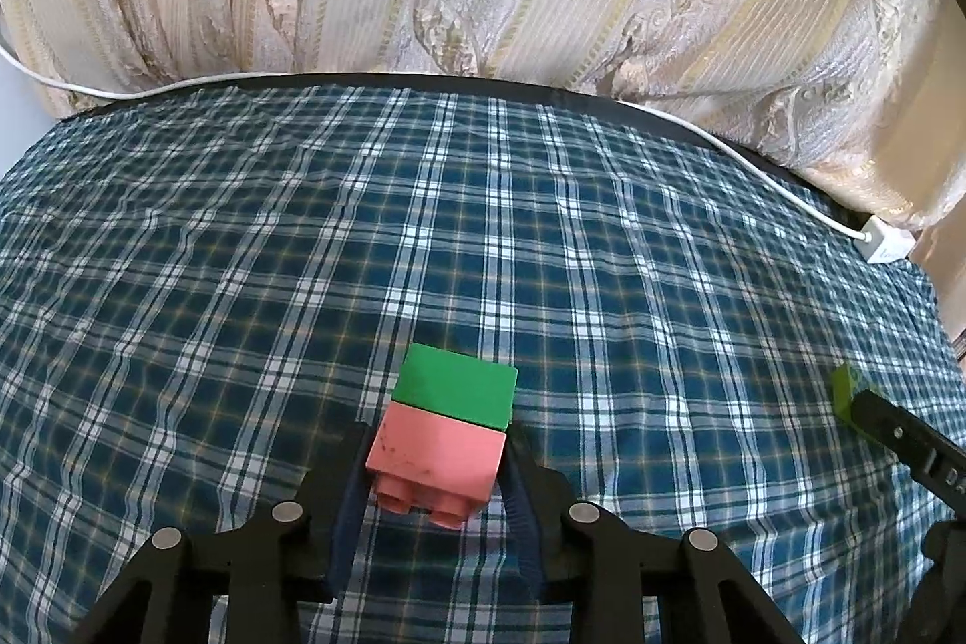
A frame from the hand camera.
The green brick seen at (463, 387) or the plaid cloth seen at (203, 282): which one is nearer the camera?
green brick
How long is the green brick seen at (463, 387) from one end to the other (m)? Just the number.
0.031
For my lab report, what is the width of the pink brick seen at (437, 463) (m)? Just the number.
0.031
please estimate depth for the pink brick seen at (437, 463)
Report lengths in m. Just the number.
0.096
How far does the green brick seen at (463, 387) sit from the pink brick seen at (437, 463) (m)? Just the number.
0.022
